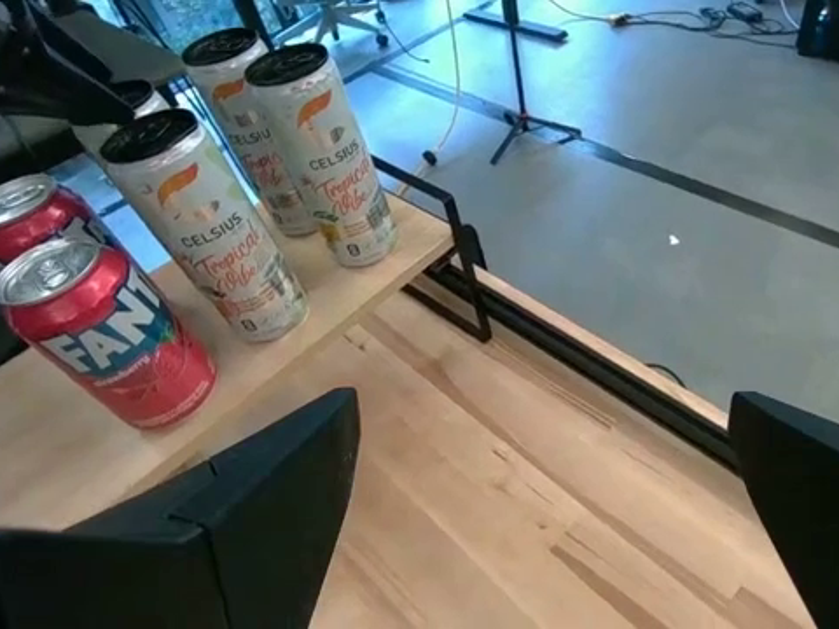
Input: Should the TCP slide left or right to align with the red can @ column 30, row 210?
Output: left
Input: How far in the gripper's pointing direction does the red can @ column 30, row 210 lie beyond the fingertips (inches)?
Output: 9.9 inches
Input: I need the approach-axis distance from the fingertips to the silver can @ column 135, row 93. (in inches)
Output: 11.3 inches
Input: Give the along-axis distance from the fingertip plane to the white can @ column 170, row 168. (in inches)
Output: 8.5 inches
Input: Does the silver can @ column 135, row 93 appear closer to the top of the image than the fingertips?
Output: yes
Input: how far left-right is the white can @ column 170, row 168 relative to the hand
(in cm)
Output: 19.3 centimeters left
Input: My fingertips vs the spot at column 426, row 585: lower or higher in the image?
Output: higher
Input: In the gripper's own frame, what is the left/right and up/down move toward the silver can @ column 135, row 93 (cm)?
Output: 24.7 centimeters left / 6.2 centimeters up
